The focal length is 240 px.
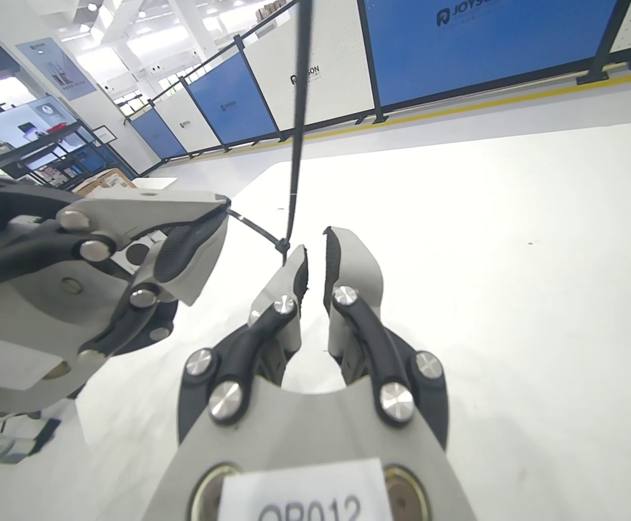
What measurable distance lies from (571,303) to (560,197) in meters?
0.129

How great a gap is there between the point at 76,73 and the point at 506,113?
232.88 inches

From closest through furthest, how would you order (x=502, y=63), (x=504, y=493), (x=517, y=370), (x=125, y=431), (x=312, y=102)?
(x=504, y=493) < (x=517, y=370) < (x=125, y=431) < (x=502, y=63) < (x=312, y=102)

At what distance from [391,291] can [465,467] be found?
130 millimetres

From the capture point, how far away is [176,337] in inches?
11.14

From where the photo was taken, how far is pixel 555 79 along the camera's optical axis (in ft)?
4.972

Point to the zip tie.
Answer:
(297, 157)

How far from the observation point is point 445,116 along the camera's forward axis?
1.755m

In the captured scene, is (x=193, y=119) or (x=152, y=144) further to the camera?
(x=152, y=144)

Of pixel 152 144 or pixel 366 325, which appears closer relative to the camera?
pixel 366 325

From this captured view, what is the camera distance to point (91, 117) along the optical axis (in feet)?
12.360

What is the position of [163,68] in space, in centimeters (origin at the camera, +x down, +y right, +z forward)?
(-322.8, -277.7, 390.9)

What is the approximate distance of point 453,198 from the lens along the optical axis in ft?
0.942

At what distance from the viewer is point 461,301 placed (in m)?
0.198

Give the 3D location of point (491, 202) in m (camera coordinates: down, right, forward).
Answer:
(-0.055, 0.202, 0.261)

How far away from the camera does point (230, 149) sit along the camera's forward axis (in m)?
3.465

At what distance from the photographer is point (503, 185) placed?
0.273 meters

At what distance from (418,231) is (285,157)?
92.90 inches
